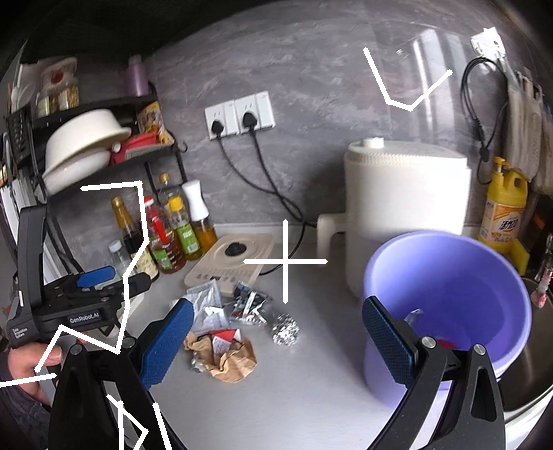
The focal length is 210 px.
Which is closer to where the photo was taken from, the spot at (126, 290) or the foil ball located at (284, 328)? The spot at (126, 290).
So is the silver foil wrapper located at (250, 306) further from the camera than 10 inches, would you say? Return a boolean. True
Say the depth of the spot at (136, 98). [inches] 14.6 inches.
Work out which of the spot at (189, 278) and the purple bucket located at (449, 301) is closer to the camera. The purple bucket located at (449, 301).
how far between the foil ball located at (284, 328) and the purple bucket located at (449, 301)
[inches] 9.9 inches.
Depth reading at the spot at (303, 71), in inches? 13.9 inches.
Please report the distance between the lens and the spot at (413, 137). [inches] 14.0 inches.
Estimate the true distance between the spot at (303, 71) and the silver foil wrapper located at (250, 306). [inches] 19.2 inches.
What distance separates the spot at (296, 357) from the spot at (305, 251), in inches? 11.3 inches.
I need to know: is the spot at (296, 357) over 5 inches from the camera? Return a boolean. True
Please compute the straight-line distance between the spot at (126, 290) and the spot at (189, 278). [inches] 12.9 inches.
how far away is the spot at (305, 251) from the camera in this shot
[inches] 20.7 inches.
